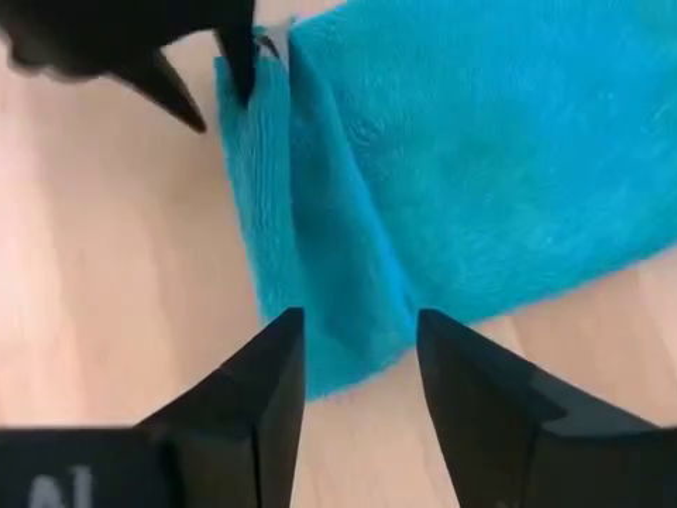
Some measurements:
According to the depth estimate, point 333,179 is 19.4 cm from the camera.
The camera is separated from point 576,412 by 6.1 cm.
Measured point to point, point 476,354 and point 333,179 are 12.7 cm apart.
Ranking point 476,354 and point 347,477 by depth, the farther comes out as point 347,477.
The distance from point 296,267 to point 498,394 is 13.1 cm.
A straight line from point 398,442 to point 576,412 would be 13.3 cm long.
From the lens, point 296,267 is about 19.0 cm away.
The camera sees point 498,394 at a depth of 6.7 cm.
